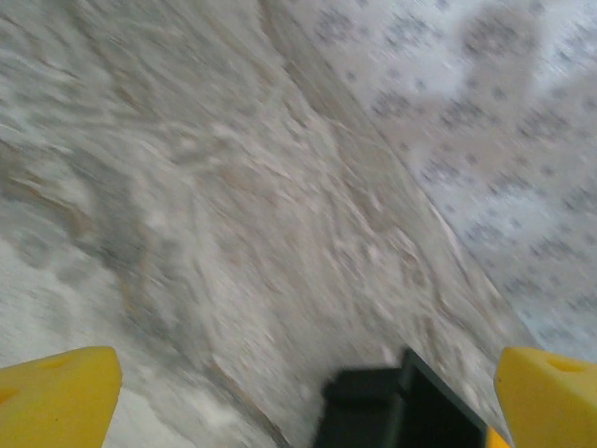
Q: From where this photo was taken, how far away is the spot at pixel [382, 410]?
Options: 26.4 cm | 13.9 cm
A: 26.4 cm
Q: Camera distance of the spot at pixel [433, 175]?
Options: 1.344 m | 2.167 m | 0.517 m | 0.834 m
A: 0.517 m
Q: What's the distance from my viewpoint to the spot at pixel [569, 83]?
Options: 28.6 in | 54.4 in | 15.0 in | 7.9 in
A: 15.0 in
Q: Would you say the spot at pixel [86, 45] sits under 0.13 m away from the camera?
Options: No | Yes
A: No
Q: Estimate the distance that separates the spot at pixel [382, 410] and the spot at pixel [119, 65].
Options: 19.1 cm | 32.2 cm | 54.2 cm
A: 32.2 cm
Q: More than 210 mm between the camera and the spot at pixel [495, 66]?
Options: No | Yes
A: Yes
